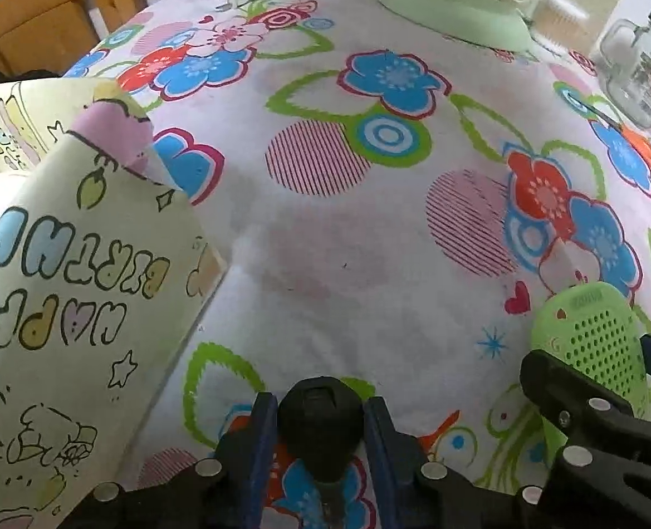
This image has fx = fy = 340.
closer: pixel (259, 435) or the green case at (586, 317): Pixel (259, 435).
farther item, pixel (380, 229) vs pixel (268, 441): Pixel (380, 229).
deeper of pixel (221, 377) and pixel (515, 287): Pixel (515, 287).
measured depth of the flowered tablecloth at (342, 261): 13.5 centimetres.
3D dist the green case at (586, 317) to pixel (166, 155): 21.2 centimetres.
